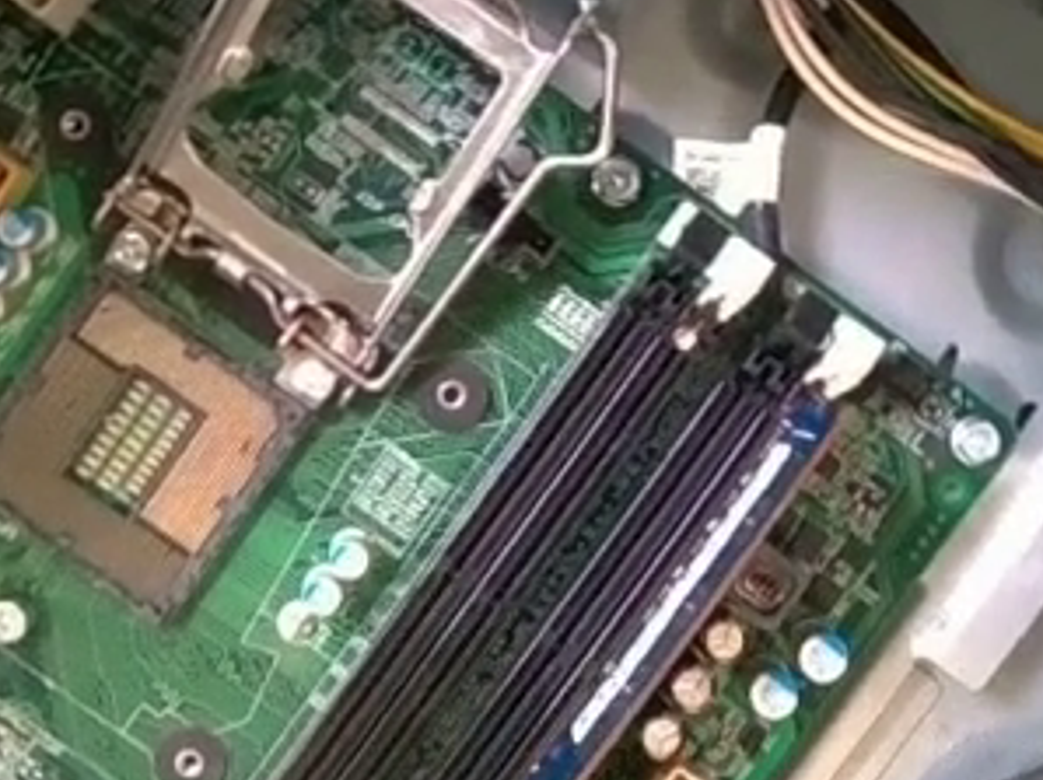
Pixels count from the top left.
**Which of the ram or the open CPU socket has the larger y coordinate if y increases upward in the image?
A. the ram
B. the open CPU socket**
B

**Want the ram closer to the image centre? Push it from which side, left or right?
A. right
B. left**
A

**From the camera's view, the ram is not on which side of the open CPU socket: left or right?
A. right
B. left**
B

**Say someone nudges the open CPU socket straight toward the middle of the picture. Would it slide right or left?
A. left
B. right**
B

